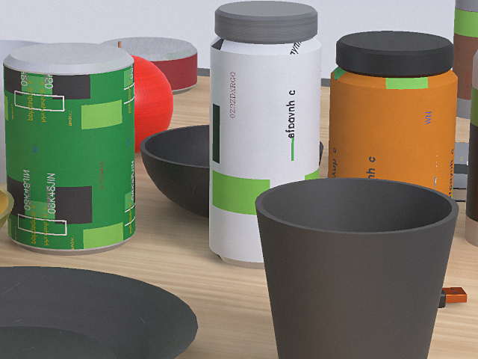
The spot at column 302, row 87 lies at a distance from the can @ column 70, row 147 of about 13.4 cm.
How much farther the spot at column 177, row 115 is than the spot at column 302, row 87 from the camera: 38.6 cm.
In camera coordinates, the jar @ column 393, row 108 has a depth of 90.1 cm.
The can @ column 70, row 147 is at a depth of 92.0 cm.
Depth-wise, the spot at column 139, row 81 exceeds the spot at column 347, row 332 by 41.6 cm.
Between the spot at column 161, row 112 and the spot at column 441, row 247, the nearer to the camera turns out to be the spot at column 441, row 247.
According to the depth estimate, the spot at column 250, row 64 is 88.4 cm from the camera.
